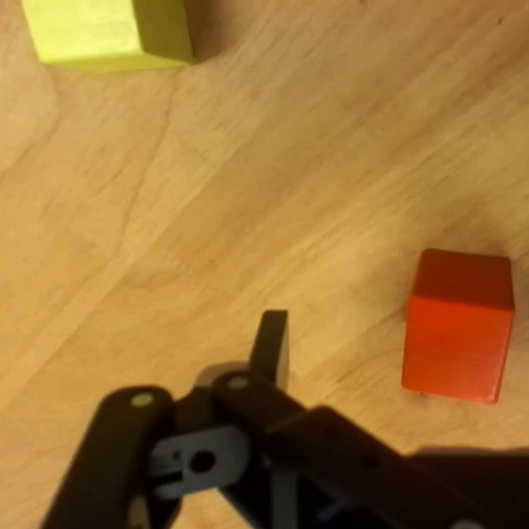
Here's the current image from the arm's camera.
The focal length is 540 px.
10mm of clearance, enough for the orange block? Yes or no?
No
What's the physical length of the orange block (mm)?
~44mm
Please tell me the depth of the orange block as seen from the camera. I need it in mm.
~151mm
